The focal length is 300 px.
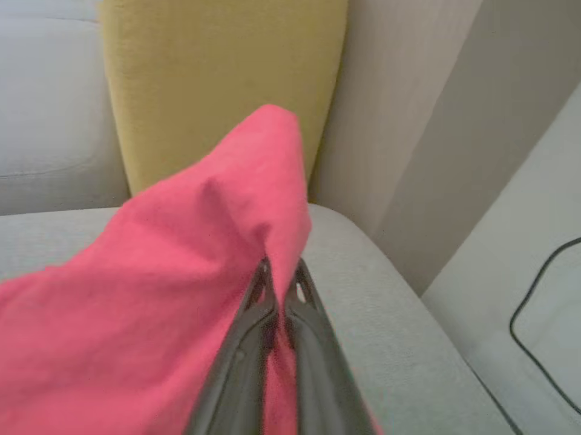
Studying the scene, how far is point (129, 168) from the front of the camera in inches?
17.88

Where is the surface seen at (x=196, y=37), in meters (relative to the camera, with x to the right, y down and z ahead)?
(-0.103, -0.198, 0.338)

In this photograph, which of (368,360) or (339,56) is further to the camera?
(339,56)

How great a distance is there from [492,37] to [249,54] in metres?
0.251

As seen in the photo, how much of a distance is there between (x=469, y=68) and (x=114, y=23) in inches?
14.95

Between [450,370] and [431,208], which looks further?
[431,208]

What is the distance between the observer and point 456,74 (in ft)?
1.035

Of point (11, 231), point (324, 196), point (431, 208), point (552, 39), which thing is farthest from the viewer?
point (324, 196)

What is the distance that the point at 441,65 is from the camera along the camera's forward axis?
0.331 meters

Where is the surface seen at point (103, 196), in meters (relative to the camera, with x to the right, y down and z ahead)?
(-0.295, -0.033, 0.462)

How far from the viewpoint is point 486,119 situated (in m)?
0.339

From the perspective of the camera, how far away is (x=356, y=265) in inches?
12.84

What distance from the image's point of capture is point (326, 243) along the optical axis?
349 mm

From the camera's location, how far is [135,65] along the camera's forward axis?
34.9 centimetres

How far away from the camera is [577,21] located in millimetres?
300

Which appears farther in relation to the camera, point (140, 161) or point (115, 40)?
point (140, 161)

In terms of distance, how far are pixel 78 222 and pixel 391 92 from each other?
0.398m

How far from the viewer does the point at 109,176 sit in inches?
18.57

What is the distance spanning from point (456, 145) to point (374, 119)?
117mm

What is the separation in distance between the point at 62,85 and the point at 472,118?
2.406 ft

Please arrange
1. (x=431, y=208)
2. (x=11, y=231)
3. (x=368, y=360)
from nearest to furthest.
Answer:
(x=368, y=360), (x=11, y=231), (x=431, y=208)

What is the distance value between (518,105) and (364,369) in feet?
1.079

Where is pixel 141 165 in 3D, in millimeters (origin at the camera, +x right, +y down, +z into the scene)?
(-219, -76, 435)
